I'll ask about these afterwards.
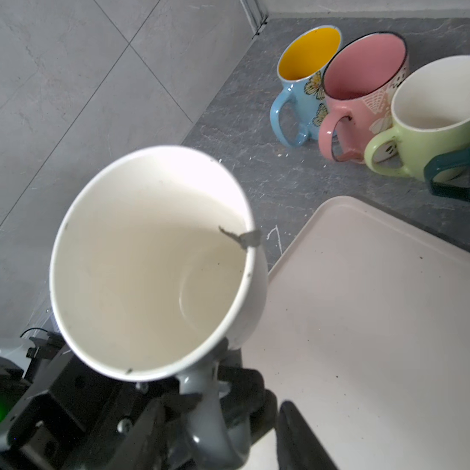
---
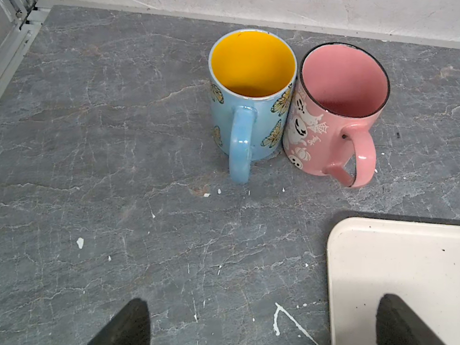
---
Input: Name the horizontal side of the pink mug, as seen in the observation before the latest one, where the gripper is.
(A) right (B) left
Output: (B) left
